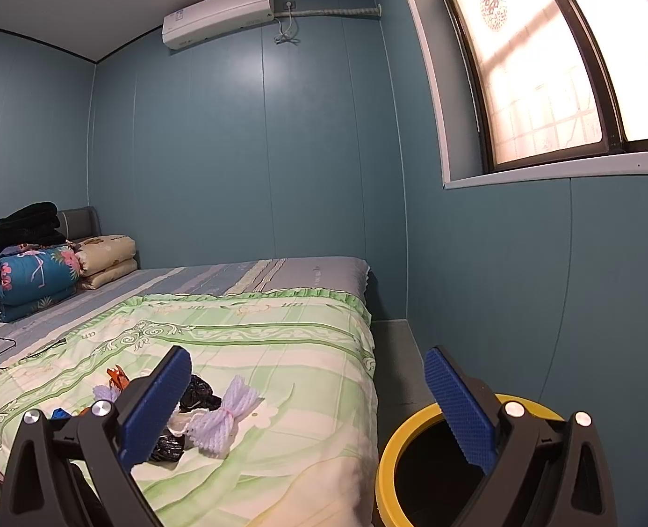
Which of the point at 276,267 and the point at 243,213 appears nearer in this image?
the point at 276,267

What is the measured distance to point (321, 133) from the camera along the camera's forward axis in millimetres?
1719

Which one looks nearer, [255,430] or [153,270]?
[255,430]

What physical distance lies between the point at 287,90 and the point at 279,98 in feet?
0.249

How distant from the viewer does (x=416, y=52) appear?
0.967 meters

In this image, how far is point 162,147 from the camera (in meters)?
1.834

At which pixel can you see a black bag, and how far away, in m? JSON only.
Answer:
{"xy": [200, 394], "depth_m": 0.363}

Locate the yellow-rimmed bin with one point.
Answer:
[407, 472]

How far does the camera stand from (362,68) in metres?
1.592

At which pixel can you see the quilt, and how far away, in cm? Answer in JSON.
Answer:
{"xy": [262, 336], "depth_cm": 67.2}

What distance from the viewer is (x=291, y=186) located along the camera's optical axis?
180.7 centimetres

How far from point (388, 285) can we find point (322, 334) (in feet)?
4.253

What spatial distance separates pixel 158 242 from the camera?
1.992m

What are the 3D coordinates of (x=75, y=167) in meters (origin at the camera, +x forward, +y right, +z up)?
(1.792, -2.267, 0.896)

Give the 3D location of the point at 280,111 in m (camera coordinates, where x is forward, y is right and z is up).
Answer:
(1.711, -0.277, 1.016)

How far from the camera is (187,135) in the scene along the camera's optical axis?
1801 mm

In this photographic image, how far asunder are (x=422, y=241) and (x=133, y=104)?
2496mm

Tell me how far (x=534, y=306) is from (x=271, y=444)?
0.498 metres

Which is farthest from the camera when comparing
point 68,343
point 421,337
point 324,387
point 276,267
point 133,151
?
point 133,151

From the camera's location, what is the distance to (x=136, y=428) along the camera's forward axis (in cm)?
6.2

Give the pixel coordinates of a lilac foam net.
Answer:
(227, 413)
